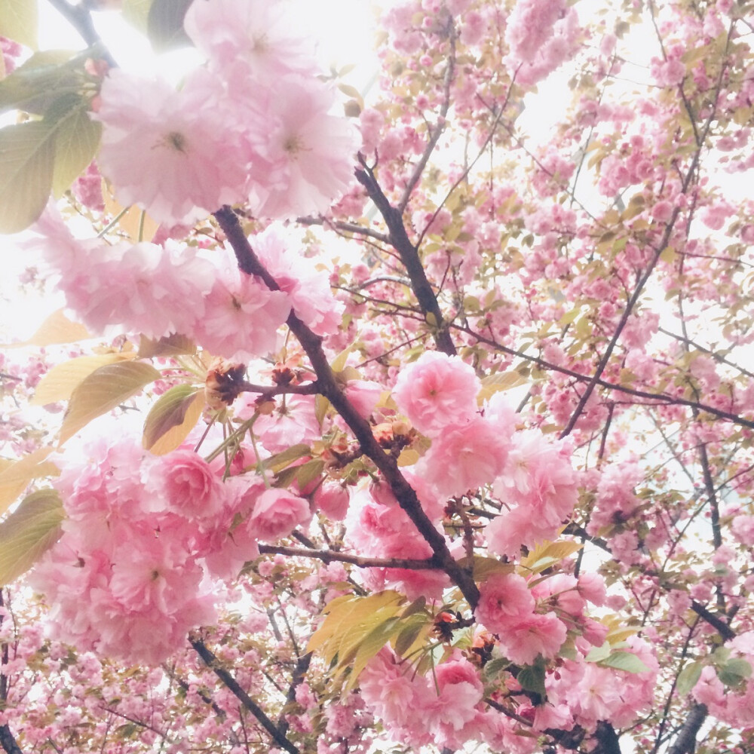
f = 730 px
Q1. Is point x=314, y=154 in excess of 5 in from the lens? (yes/no)
A1. Yes

Q2. Depth estimate for point x=339, y=496, please.
A2. 12.3 in

Q3. What's the length of the vector from the green leaf near x=71, y=376 to the small branch fork near x=350, y=413?
A3. 4.2 in

Q4. Point x=95, y=59 from the pink flower near x=169, y=147, distance?
A4. 1.5 in

Q5. What's the distance to the pink flower near x=169, y=147 from the camera position?
A5. 8.1 in

Q6. Find the real distance, not the image one, between point x=17, y=141 and point x=314, y=154.
A6. 3.5 in

Q7. Depth estimate for the small branch fork near x=350, y=413, please.
A7. 11.1 in

